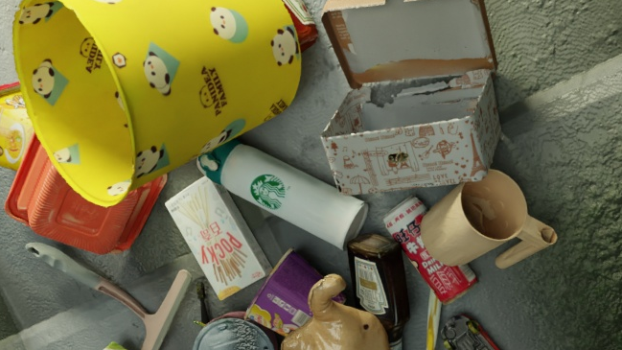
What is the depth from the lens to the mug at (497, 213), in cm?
100.2
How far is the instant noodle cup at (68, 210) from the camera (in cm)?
119.0
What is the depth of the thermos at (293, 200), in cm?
111.2
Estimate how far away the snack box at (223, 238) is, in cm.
119.6
